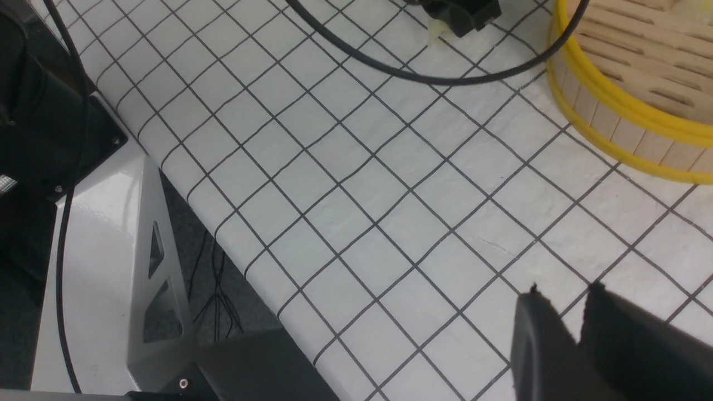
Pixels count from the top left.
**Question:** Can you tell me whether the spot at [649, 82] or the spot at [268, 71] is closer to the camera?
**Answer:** The spot at [649, 82].

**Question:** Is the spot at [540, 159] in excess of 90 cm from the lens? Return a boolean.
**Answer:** False

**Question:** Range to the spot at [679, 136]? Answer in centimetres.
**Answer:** 32.2 cm.

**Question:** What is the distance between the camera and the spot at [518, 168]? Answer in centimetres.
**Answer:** 39.9 cm.

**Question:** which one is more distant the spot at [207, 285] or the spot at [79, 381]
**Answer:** The spot at [207, 285].

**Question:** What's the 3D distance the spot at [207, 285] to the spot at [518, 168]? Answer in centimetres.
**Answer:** 105.9 cm.

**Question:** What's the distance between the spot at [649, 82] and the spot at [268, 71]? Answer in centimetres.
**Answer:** 33.0 cm.

